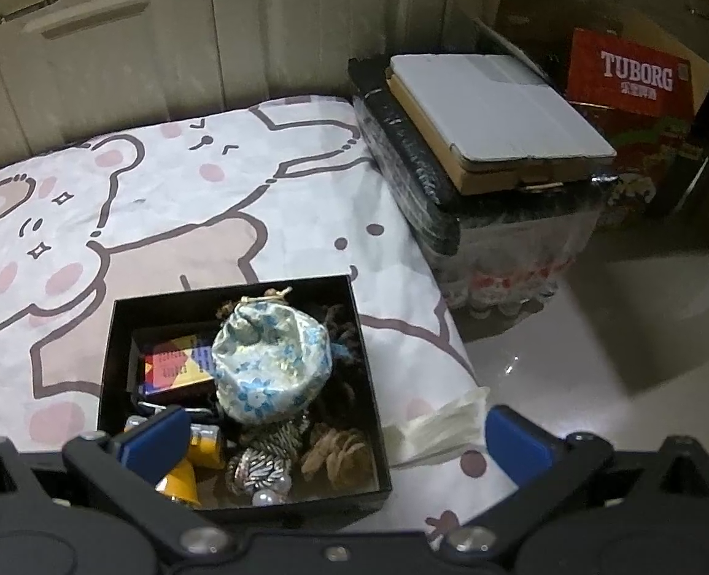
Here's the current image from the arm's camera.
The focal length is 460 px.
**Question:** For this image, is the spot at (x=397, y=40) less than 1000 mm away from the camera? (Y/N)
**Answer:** Y

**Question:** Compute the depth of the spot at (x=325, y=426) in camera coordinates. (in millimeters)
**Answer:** 310 mm

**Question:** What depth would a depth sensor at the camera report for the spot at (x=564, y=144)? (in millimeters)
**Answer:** 404 mm

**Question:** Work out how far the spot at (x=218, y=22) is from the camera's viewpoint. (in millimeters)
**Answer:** 532 mm

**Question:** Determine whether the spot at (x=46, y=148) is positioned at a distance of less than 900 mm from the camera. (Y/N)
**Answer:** Y

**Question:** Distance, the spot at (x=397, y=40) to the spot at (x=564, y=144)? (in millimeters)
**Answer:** 339 mm

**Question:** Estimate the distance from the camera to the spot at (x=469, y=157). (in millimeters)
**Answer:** 380 mm

